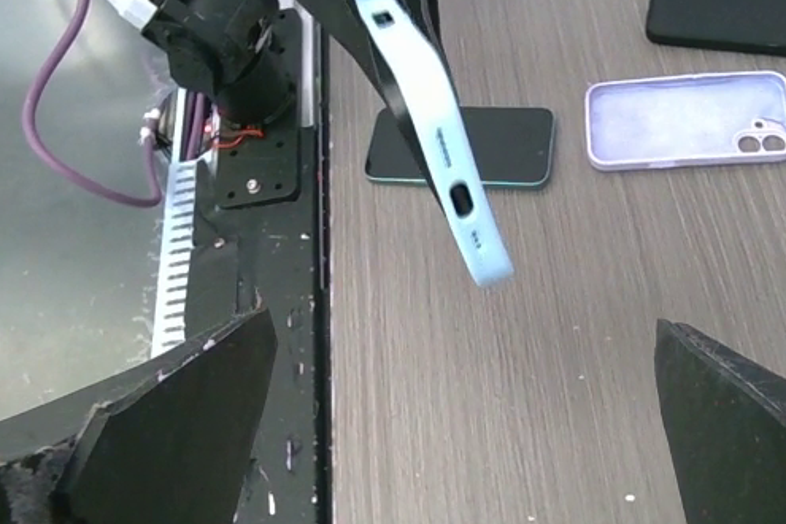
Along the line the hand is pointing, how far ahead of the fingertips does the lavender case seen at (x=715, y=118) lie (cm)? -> 32.7
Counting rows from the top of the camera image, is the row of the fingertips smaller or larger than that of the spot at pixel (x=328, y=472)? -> smaller
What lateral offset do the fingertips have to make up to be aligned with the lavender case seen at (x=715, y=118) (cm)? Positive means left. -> -18.4
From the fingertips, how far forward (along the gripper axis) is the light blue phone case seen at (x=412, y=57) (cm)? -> 6.8
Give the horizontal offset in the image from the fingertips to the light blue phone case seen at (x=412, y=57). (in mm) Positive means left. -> 13
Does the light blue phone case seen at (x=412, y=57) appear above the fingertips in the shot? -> yes
